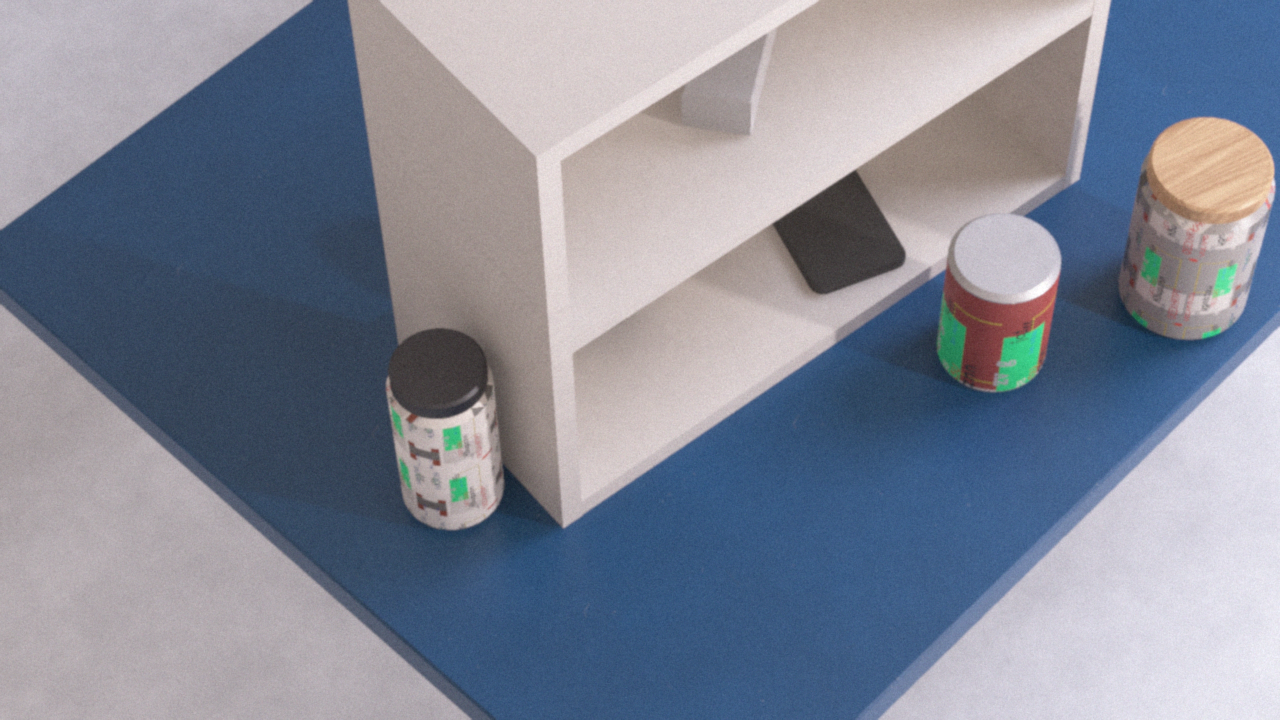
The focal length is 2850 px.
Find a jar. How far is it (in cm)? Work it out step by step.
Pixel: (1196, 228)
Edge pixels: (1176, 337), (1220, 119)
Size in the image = sqrt((1220 - 1176)^2 + (337 - 119)^2) = 222 px
Actual size: about 15.7 cm
Depth = focal length * actual size / size in the image = 2850 * 15.7 / 222 = 201.6 cm
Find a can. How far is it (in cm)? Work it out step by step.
Pixel: (998, 301)
Edge pixels: (985, 390), (1010, 214)
Size in the image = sqrt((1010 - 985)^2 + (390 - 214)^2) = 178 px
Actual size: about 12.5 cm
Depth = focal length * actual size / size in the image = 2850 * 12.5 / 178 = 200.1 cm
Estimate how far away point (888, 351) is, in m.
1.956
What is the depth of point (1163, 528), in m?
2.610
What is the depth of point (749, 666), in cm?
181.6
